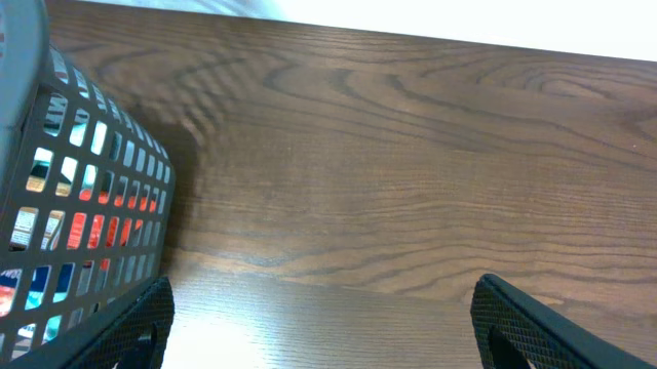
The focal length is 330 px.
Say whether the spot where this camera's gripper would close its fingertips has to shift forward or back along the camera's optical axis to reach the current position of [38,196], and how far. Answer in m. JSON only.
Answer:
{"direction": "forward", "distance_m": 0.096}

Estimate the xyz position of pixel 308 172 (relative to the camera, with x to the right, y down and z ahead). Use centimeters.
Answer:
(-2.2, -1.3, 43.9)

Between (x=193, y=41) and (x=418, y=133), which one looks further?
(x=193, y=41)

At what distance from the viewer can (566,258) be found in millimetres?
413

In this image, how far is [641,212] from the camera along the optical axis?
423mm

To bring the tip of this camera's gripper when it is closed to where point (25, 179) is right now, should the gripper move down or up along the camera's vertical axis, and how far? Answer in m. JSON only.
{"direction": "up", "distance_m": 0.036}

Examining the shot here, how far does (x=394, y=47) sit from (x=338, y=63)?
0.08 metres

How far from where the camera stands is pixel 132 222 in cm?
31.6

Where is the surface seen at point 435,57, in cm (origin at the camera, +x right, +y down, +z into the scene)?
(15.6, -17.7, 46.8)

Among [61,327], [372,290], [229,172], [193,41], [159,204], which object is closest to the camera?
[61,327]

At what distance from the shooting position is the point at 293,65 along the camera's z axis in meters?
0.47

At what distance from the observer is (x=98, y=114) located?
0.806 ft

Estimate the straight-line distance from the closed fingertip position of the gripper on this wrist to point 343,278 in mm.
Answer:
330

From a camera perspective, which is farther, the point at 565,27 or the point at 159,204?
the point at 565,27

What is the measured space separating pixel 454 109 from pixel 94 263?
0.44 m

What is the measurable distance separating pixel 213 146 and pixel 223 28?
179 mm

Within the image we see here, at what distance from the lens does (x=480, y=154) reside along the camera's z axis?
1.446 ft

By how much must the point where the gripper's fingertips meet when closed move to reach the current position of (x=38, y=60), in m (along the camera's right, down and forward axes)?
(-0.143, -0.096, 0.069)

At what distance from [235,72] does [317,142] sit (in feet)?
0.51

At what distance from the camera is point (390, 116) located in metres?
0.45

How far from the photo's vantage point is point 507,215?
42.5 centimetres

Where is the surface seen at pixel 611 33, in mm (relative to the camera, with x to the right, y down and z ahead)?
(366, -192, 423)

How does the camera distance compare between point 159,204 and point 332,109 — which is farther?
point 332,109

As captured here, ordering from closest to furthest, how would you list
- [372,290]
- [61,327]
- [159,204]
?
[61,327] → [159,204] → [372,290]

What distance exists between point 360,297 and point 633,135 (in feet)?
1.39

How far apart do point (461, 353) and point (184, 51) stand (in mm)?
542

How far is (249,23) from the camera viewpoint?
1.586 feet
